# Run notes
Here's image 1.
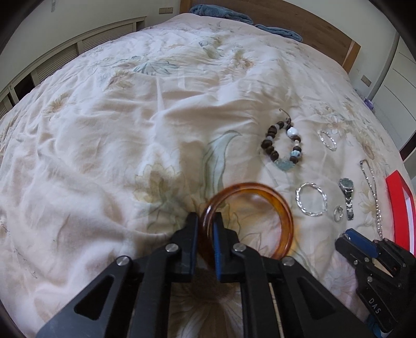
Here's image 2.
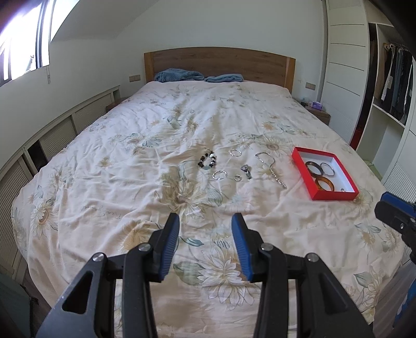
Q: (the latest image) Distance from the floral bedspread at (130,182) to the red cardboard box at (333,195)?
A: 570 mm.
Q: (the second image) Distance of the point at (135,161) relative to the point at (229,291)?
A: 422 mm.
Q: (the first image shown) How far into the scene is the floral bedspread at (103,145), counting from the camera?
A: 121 mm.
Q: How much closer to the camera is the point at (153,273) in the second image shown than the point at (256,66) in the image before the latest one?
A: 204 mm.
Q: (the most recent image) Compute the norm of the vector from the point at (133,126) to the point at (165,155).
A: 395 mm.
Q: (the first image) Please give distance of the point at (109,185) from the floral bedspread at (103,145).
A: 45 mm.
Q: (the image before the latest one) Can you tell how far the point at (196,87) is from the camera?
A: 185 mm.
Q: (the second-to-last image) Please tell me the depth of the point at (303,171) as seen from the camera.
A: 153 mm.
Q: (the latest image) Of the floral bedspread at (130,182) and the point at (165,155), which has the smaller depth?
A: The floral bedspread at (130,182).
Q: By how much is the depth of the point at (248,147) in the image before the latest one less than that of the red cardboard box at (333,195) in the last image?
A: 197 mm.
